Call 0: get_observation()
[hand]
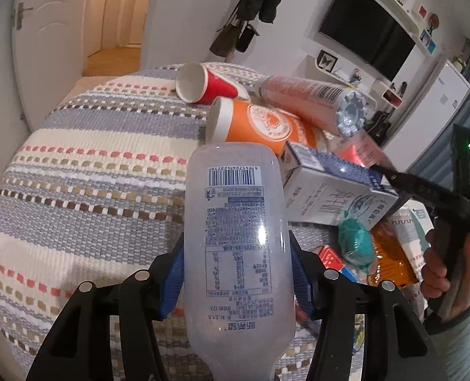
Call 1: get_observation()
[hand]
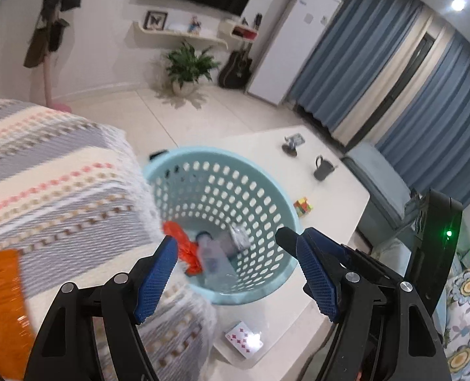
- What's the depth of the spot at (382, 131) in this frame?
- About 186.9 cm.
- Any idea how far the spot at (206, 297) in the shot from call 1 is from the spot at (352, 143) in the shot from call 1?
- About 265.9 cm.
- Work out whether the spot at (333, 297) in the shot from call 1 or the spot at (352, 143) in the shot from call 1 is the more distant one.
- The spot at (352, 143) in the shot from call 1.
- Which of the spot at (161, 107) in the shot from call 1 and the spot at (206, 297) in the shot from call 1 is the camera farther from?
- The spot at (161, 107) in the shot from call 1.
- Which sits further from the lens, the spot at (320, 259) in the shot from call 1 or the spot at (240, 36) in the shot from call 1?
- The spot at (240, 36) in the shot from call 1.
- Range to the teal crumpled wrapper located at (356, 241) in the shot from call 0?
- About 15.1 cm.
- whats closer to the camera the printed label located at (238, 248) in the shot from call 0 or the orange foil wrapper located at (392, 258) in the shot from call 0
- The printed label.
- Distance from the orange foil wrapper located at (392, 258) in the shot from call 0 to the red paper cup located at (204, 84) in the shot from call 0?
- About 29.9 cm.
